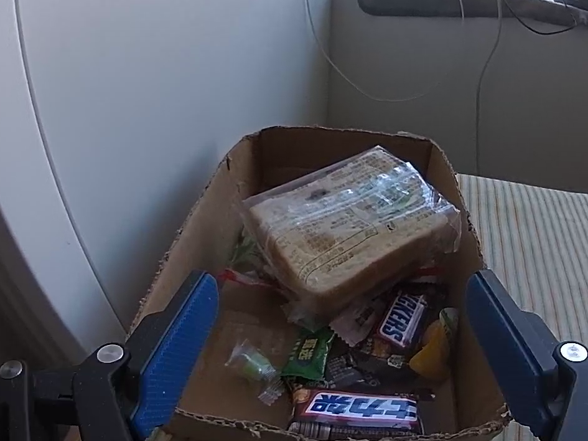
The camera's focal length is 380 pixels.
Which way should the cardboard box @ (x=200, y=232) slide to get farther from the centre of the photo, left or right?
Options: right | left
left
If the photo were flipped vertically, which side would the cardboard box @ (x=200, y=232) be on, right or left?
Options: left | right
left
